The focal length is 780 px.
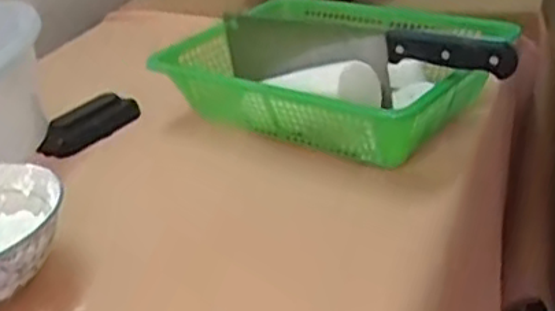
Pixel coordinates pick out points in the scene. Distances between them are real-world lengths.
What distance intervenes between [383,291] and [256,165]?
0.157m

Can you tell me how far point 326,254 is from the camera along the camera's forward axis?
2.171 ft

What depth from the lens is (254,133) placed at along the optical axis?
2.439ft

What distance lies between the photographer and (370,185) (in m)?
0.648

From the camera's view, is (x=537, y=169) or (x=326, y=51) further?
(x=537, y=169)

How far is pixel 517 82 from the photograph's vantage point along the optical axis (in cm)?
84.4

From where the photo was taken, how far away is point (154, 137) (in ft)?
2.796

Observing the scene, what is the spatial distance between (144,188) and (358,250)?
0.230 metres

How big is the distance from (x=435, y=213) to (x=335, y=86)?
14.0 centimetres

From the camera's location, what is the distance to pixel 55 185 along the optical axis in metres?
0.583

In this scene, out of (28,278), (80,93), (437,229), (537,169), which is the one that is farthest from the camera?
(80,93)

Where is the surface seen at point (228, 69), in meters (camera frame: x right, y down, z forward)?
(-0.051, -0.089, 0.808)

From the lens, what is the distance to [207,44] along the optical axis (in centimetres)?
79.9

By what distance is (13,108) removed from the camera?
0.750 m

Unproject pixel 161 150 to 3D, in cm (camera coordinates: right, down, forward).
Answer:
(-12.0, -0.6, 81.1)

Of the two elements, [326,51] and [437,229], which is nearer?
[437,229]

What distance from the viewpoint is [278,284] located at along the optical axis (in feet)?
2.259

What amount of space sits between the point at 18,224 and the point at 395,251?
29.6 centimetres

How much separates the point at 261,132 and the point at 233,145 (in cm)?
3.0

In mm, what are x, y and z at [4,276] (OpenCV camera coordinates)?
(-178, 79, 523)

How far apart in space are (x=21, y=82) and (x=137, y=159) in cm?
14.4

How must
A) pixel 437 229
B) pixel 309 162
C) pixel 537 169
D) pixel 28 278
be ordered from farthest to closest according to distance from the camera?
pixel 537 169, pixel 309 162, pixel 437 229, pixel 28 278

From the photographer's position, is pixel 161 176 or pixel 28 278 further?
pixel 161 176
